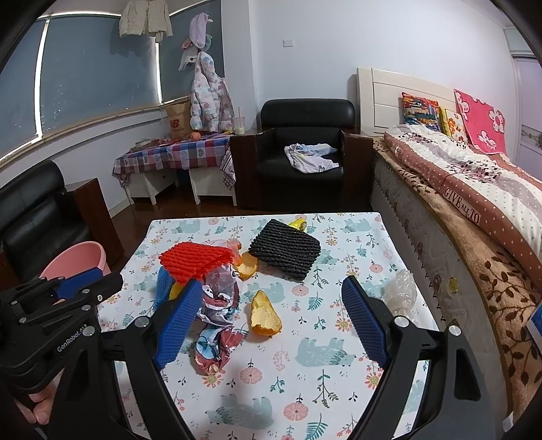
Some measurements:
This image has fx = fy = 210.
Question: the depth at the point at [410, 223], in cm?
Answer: 65.0 cm

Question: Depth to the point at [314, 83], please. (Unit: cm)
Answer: 153.8 cm

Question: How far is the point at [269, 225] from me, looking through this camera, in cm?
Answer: 34.4 cm

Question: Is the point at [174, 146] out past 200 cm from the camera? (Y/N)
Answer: N

